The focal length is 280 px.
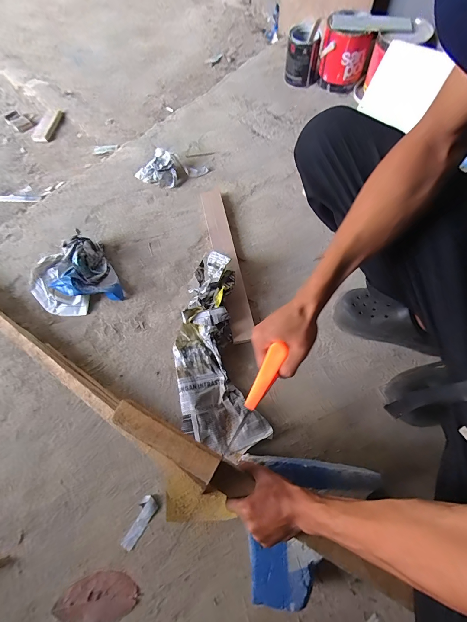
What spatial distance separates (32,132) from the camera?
1.054 m

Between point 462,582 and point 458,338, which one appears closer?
point 462,582

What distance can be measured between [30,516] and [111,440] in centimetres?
18.9

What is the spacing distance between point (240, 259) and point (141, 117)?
2.589ft

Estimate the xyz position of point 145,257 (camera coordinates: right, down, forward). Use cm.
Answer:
(-23.3, -14.0, 77.0)

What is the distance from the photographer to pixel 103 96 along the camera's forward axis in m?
1.181

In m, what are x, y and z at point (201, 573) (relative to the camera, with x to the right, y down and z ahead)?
(-0.056, 0.469, 0.473)

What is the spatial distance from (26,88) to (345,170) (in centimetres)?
139.7

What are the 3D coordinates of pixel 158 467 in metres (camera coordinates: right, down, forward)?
(-0.150, 0.316, 0.550)

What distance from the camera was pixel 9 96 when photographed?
46.45 inches

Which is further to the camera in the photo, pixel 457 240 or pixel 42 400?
pixel 42 400

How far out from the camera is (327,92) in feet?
3.464

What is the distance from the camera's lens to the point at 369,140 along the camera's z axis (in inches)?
17.49

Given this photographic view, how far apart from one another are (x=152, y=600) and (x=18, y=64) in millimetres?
1881

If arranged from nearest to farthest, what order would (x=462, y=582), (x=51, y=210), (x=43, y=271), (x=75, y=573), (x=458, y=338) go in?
(x=462, y=582), (x=458, y=338), (x=75, y=573), (x=43, y=271), (x=51, y=210)

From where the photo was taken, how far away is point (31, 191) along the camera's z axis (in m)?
0.942

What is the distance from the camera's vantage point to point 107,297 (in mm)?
718

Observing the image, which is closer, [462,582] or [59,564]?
[462,582]

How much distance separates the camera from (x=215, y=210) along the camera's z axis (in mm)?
837

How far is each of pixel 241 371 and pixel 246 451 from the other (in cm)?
16.4

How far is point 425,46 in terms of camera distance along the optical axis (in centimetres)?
87.8

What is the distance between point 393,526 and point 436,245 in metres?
0.360

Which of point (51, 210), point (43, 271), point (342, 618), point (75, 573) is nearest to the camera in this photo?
point (342, 618)
